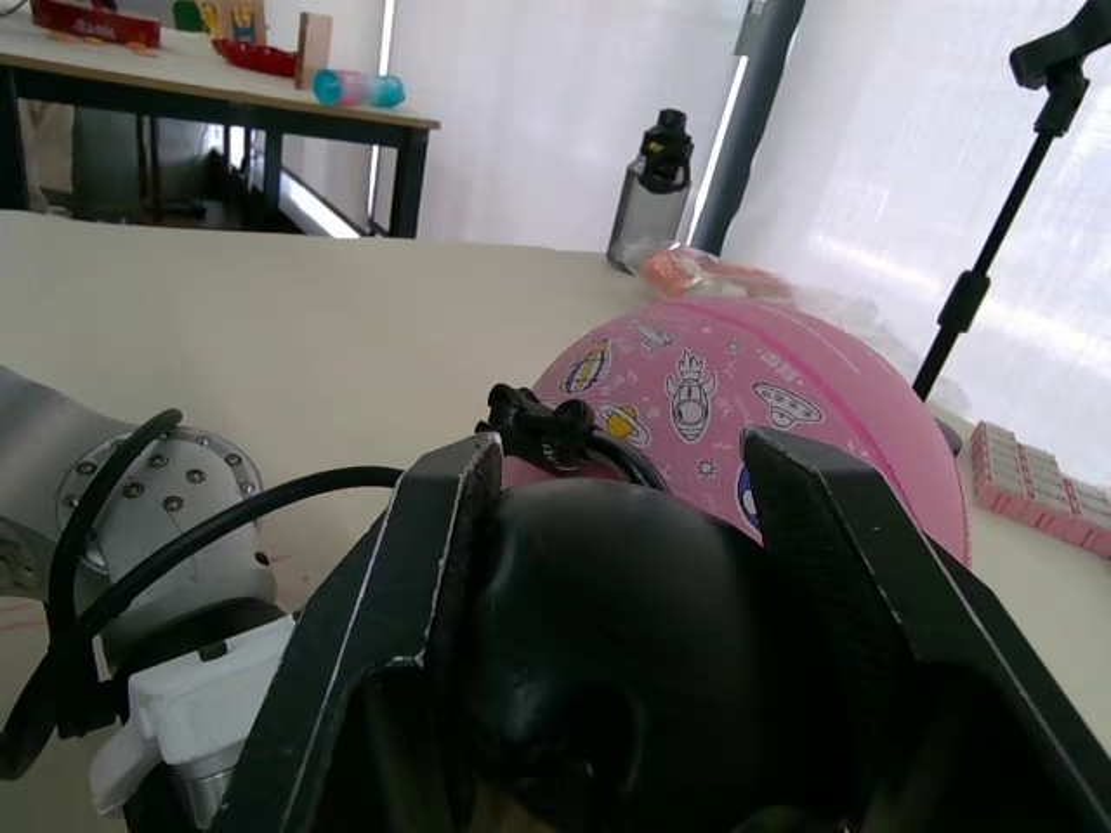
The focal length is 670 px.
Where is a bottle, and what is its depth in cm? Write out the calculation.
Pixel: (657, 177)
Edges: (641, 248), (674, 110)
Apparent size = sqrt((674 - 641)^2 + (248 - 110)^2) = 142 px
Real size: about 18.2 cm
Depth = focal length * real size / apparent size = 670 * 18.2 / 142 = 85.9 cm
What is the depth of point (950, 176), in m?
0.81
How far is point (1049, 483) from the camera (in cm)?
56.6
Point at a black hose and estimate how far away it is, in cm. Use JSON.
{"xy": [28, 728], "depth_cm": 17.9}
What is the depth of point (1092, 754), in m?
0.05
